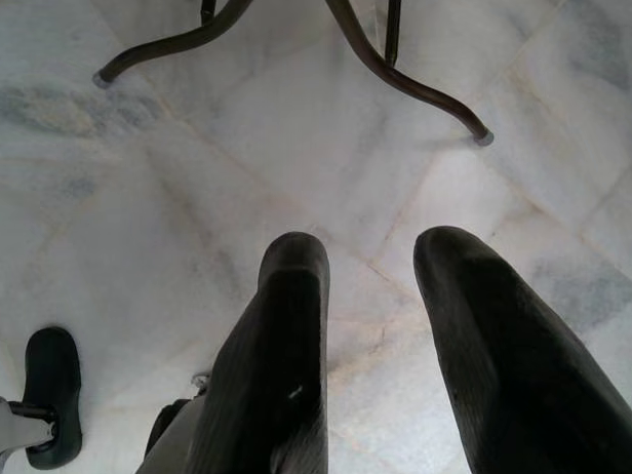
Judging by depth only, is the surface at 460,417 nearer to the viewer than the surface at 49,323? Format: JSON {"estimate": true}
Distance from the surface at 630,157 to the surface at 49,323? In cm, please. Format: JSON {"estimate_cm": 96.3}
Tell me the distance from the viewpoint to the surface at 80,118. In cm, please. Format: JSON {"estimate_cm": 63.3}
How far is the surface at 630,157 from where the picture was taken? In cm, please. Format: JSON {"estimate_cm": 70.1}
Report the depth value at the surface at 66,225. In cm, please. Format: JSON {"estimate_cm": 61.8}
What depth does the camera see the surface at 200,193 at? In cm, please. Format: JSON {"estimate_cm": 63.9}
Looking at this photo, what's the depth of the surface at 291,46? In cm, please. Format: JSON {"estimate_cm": 66.4}
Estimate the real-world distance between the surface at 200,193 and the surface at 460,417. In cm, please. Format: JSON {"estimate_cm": 60.6}
